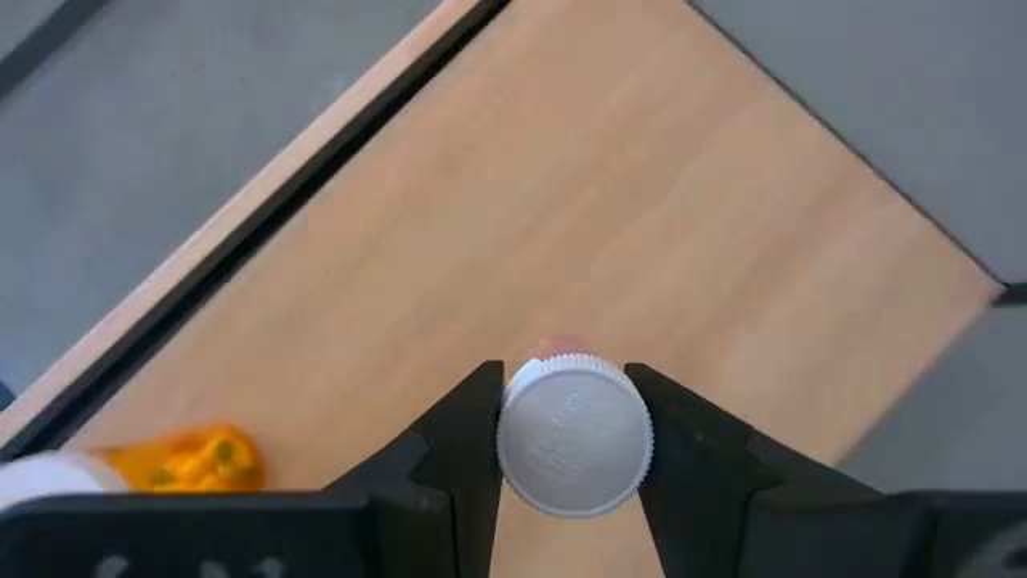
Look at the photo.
I'm curious how wide the white-capped bottle @ (572, 437) is. Roughly is fine.
Answer:
28 millimeters.
What distance is there between the shelf @ (642, 241) and the white-capped bottle @ (572, 437)? Roughly is fine.
Answer:
112 millimeters.
Given the shelf @ (642, 241) and the white-capped bottle @ (572, 437), return the one farther from the camera.
Answer:
The shelf.
